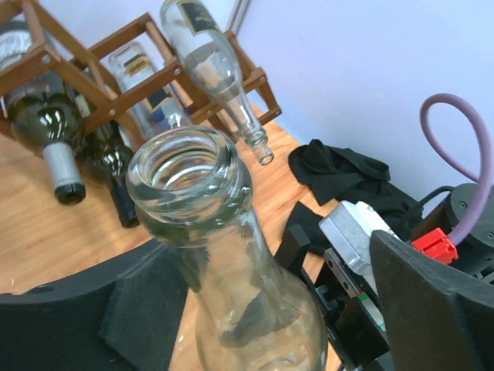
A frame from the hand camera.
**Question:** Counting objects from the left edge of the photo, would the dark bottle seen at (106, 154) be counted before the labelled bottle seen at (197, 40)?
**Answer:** yes

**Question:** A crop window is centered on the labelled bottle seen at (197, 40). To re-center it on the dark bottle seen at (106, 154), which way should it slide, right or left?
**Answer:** left

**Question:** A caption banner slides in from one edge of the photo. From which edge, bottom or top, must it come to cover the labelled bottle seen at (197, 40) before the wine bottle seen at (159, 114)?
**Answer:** top

